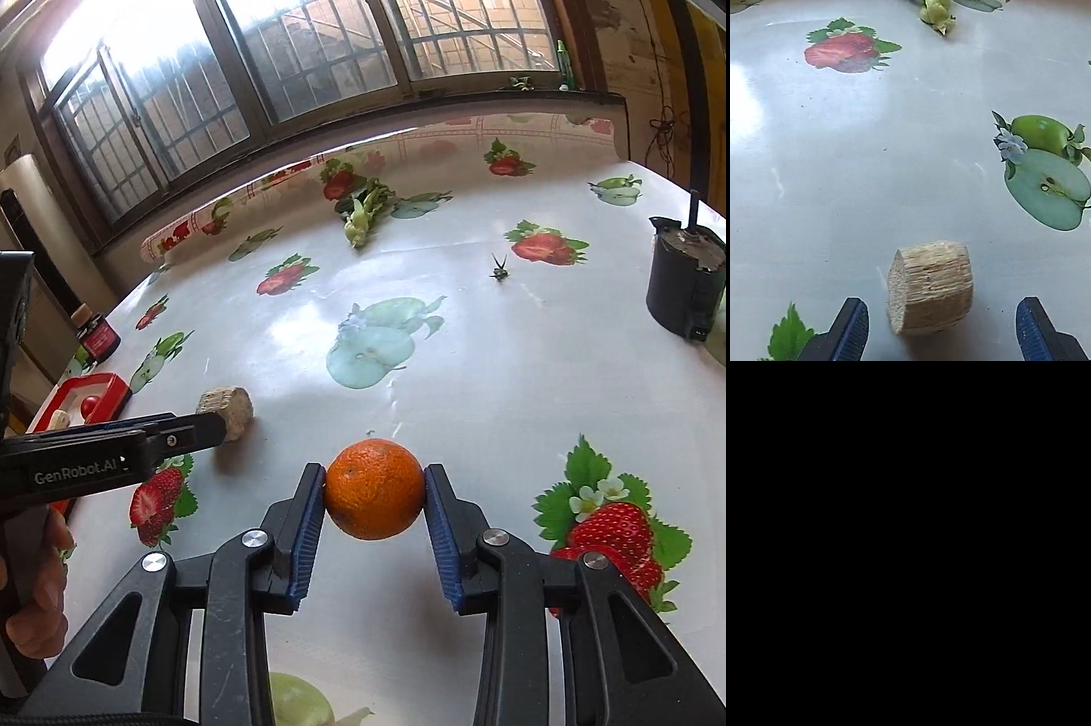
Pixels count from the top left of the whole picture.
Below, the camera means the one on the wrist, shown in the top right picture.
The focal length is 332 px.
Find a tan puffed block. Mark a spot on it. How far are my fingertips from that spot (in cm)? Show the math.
Where the fingertips would meet: at (940, 305), depth ≈ 13.1 cm
Tan puffed block: at (930, 289), depth ≈ 11.7 cm
Ahead = object depth − fingertip depth = 11.7 − 13.1 = -1.4 cm
Right of the fingertips ≈ -0.4 cm
Down from the fingertips ≈ -1.0 cm
Straight-line distance = √(ahead² + right² + down²) = √((-1.4)² + (-0.4)² + (-1.0)²) = 1.8 cm
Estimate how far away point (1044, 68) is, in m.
0.260
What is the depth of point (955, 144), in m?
0.194
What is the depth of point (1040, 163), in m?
0.200
